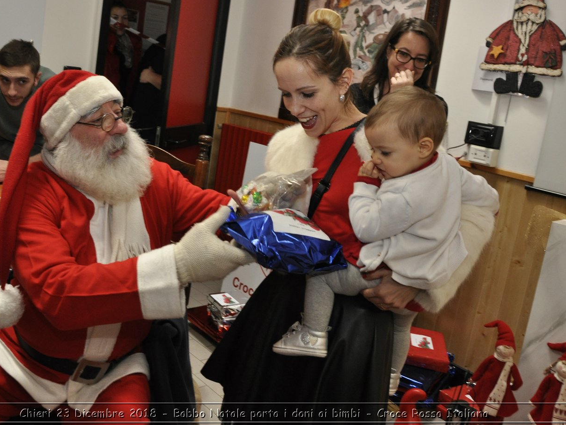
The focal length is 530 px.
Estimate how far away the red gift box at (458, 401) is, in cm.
133.8
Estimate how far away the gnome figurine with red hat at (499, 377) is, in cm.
186.9
